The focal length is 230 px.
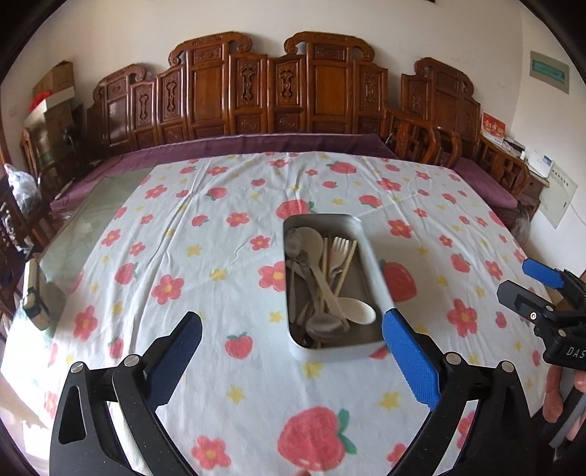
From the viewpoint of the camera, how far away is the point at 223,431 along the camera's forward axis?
0.175 meters

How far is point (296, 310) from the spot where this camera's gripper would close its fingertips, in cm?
16.3

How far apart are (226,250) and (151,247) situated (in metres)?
0.156

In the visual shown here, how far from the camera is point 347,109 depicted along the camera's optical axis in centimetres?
108.0

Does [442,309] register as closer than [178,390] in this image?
No

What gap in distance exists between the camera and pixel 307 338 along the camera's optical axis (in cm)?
25.8

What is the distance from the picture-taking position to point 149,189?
518mm

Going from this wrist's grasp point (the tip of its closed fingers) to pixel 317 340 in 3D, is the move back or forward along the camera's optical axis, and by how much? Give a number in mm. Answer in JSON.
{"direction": "forward", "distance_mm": 112}

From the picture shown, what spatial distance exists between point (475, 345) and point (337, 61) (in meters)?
1.383

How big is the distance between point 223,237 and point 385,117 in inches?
47.27

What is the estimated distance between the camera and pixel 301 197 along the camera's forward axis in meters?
0.472

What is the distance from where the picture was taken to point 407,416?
182mm

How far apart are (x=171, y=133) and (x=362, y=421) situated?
1.531m

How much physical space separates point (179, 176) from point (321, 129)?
90.1 centimetres

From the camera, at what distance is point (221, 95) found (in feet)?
3.343

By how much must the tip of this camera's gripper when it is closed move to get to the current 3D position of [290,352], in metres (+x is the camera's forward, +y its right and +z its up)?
(0.118, -0.003, -0.088)

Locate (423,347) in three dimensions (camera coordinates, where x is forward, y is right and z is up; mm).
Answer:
(75, 54, -40)

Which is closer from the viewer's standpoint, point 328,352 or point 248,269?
point 328,352

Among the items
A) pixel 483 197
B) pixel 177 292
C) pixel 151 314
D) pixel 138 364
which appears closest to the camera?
pixel 138 364

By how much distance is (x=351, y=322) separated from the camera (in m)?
0.275

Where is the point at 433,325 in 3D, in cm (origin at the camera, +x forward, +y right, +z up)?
(26.6, 20.3, -10.9)

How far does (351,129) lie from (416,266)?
3.574 feet

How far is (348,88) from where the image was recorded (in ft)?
3.313

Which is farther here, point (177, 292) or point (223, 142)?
point (223, 142)

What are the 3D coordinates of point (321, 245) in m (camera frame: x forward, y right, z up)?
(0.339, 0.044, 0.005)

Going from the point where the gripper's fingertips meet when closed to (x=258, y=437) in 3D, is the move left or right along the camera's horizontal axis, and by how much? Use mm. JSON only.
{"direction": "left", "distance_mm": 36}

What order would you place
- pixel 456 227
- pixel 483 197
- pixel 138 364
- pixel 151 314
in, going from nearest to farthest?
pixel 138 364 < pixel 151 314 < pixel 456 227 < pixel 483 197
